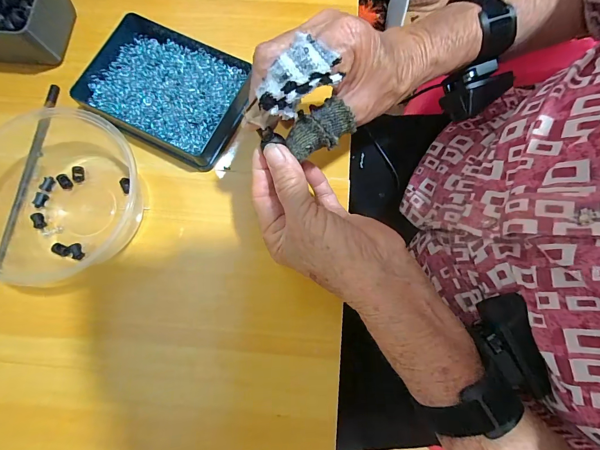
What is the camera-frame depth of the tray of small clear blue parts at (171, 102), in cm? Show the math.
Edge pixels: (98, 51), (239, 124)
Real size across the line of sight ≈ 15.7 cm
Size in the image = √((239 - 98)² + (124 - 51)²) = 159 px
Focal length ≈ 330 px
Distance from the camera = focal length · real size / size in the image = 330 · 15.7 / 159 = 32.6 cm
